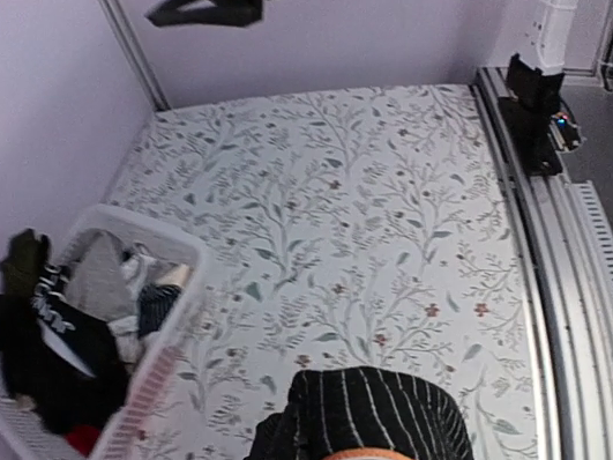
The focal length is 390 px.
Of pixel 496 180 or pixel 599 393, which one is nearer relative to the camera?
pixel 599 393

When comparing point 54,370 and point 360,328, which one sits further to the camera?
point 360,328

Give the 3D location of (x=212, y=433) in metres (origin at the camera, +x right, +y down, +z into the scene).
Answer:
(-0.112, 0.243, 0.418)

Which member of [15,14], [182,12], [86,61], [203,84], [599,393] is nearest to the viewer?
[182,12]

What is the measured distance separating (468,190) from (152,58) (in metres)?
0.719

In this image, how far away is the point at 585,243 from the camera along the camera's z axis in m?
0.461

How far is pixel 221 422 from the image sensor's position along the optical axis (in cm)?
42.5

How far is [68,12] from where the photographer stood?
22.03 inches

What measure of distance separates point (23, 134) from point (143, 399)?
1.436 ft

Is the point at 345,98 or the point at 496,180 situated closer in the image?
the point at 496,180

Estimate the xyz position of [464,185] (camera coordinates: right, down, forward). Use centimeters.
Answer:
(24.1, -6.7, 56.4)

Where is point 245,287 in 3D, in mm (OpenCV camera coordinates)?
(-84, 78, 532)

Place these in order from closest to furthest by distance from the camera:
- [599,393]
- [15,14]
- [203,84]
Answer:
1. [599,393]
2. [15,14]
3. [203,84]

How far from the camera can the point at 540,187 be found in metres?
0.531

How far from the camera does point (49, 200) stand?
560 mm

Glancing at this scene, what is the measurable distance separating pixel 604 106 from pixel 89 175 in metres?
1.021

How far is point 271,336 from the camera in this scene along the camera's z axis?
1.579 feet

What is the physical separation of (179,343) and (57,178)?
36.8 cm

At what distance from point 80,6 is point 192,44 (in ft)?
0.845

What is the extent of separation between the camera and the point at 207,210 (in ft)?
2.063

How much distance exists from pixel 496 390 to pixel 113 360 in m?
0.428

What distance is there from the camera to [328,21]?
2.262ft

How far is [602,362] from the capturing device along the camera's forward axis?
366mm
